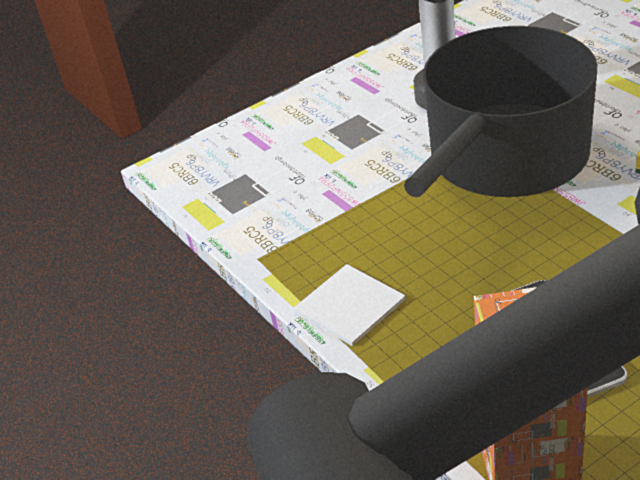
- Depth comparison between the spot at 438,76 and the tile seen at 349,304: which is farther?
- The spot at 438,76
- From where the camera is, is the spot at 529,411 the more distant one compared to the pot seen at 508,87? Write 1 for yes and 0 for no.
- 0
- Which one's nearer, the spot at 533,426 or the spot at 275,439?
- The spot at 275,439
- I need the actual distance from the tile seen at 349,304 to the pot seen at 508,87, not the on-screen one.
- 412mm
- Which object lies further away from the lens, the spot at 481,368 or the spot at 513,187?
- The spot at 513,187
- Checking: how far is the spot at 9,329 from my camera right now?
- 2170mm
